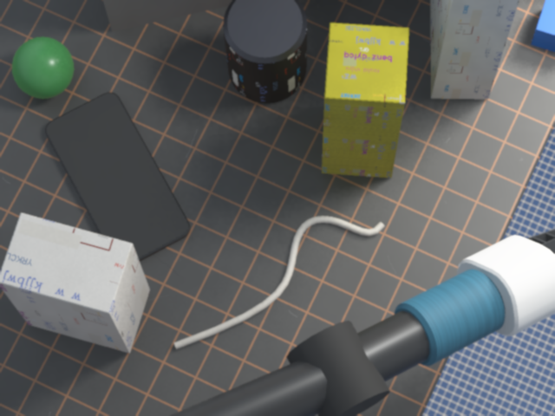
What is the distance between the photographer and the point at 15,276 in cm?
132.7

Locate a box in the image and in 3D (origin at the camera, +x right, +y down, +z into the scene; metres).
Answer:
[75,282], at (-0.163, 0.060, 1.325)

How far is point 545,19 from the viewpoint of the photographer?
151.7 cm

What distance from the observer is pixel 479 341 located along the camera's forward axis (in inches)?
87.72

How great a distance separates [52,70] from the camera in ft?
4.905

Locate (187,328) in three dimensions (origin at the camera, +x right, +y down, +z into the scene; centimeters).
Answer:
(-8.1, 10.9, 147.8)

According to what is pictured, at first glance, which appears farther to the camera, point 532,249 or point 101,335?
point 101,335

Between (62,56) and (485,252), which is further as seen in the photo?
(62,56)

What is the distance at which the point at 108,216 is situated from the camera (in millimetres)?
1500

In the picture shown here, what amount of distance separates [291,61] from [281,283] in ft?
0.659

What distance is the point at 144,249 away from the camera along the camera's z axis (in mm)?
1491

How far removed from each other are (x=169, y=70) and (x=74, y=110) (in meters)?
0.098

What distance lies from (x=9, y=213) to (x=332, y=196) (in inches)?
11.72

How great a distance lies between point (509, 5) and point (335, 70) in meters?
0.150

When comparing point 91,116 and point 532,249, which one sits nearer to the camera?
point 532,249

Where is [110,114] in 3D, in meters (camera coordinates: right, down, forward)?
(-0.155, -0.087, 1.528)

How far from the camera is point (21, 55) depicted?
150.0 centimetres

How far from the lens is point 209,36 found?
1.557 metres
